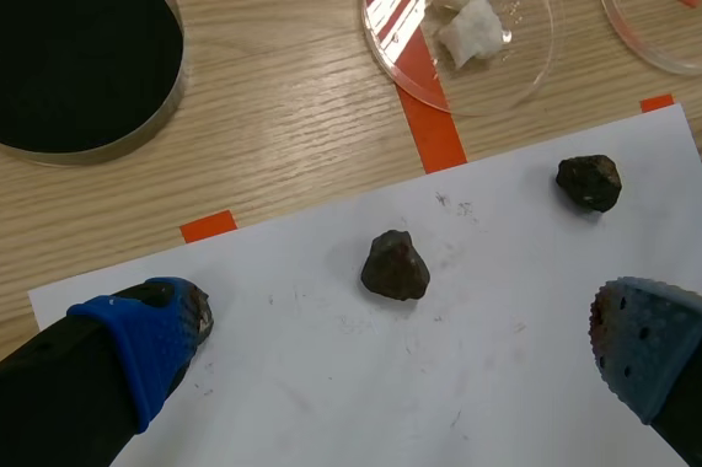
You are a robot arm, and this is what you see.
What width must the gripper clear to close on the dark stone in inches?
1.0
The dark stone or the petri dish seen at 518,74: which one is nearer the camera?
dark stone
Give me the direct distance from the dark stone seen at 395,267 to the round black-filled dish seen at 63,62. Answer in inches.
5.7
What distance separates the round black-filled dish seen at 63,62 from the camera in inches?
7.0
